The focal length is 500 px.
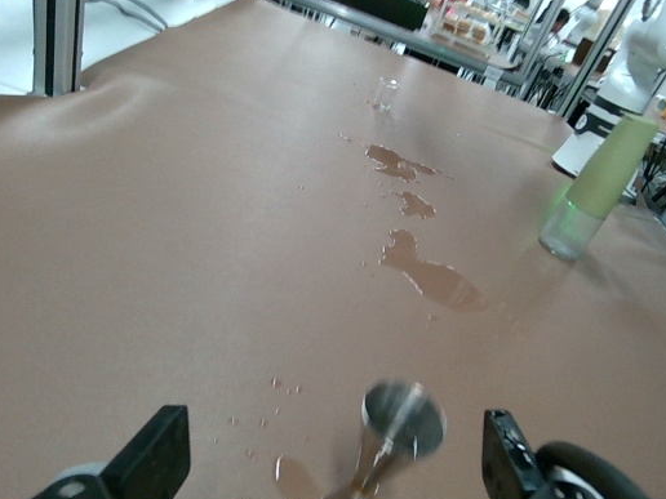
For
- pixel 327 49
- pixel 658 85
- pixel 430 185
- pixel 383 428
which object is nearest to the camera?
pixel 383 428

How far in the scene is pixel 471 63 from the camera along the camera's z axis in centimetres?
228.8

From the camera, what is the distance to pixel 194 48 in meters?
1.04

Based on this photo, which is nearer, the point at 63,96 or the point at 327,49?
the point at 63,96

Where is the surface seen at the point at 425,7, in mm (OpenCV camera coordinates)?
(424, -1116, 2257)

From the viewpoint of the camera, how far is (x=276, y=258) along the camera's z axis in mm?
543

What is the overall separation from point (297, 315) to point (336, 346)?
1.93 inches

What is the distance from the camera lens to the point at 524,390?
490 millimetres

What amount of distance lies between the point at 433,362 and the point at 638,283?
0.51 meters

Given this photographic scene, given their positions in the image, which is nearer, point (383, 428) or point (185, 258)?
point (383, 428)

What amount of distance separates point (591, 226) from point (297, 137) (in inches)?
19.26

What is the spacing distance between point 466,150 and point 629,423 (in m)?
0.70

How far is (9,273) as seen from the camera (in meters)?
0.41

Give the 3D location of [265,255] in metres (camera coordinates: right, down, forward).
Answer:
(-0.071, 0.007, 0.538)

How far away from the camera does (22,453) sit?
30.8cm

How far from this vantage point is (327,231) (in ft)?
2.03

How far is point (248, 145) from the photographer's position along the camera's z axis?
75.0 centimetres

